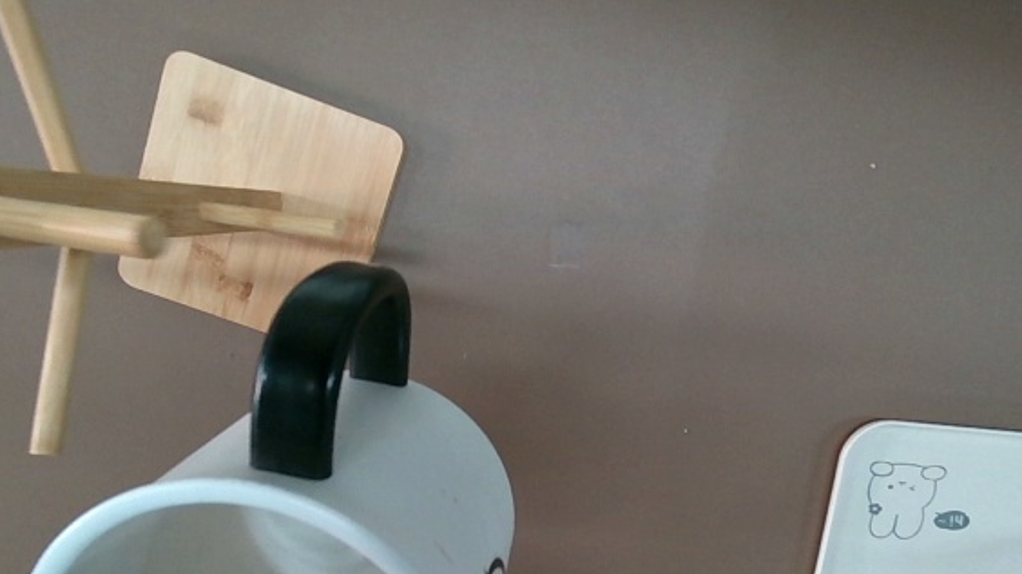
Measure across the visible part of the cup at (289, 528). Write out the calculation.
Real size ≈ 9.1 cm
Endpoints: (78, 519), (509, 538)
Size in pixels = √((509 − 78)² + (538 − 519)²) = 431 px
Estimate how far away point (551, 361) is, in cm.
50.4
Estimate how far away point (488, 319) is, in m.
0.50
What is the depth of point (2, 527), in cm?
52.9
